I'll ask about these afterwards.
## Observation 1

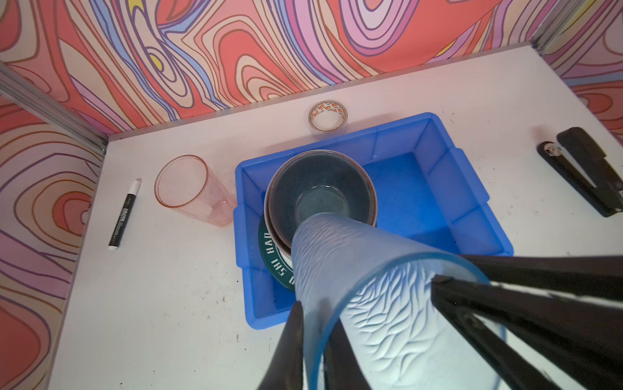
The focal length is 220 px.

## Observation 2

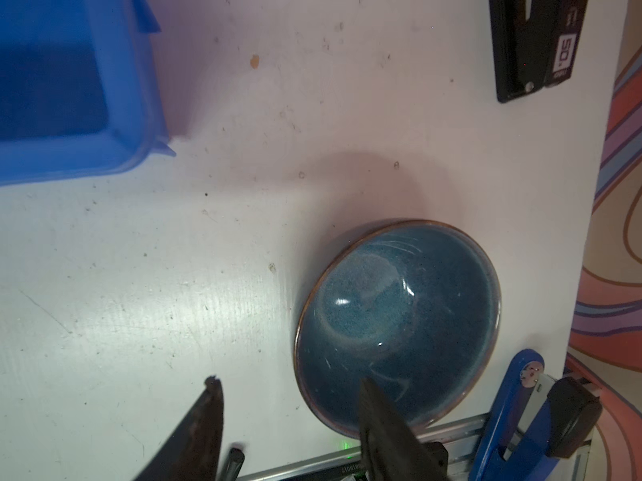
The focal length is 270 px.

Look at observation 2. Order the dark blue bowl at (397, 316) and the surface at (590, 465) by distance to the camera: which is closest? dark blue bowl at (397, 316)
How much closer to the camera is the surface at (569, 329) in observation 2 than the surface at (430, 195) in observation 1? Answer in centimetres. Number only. 10.1
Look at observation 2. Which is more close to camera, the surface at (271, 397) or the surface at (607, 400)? surface at (271, 397)
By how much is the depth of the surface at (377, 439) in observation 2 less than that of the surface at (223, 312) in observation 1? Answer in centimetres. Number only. 30.5
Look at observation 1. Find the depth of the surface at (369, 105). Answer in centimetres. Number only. 52.7
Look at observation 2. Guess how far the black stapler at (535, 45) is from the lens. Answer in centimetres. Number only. 20.5
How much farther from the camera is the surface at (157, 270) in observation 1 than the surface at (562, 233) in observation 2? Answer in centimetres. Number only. 13.6
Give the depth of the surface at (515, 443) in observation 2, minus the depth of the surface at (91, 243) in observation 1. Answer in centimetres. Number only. -16.1
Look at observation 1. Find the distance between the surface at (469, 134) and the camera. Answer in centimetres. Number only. 46.9
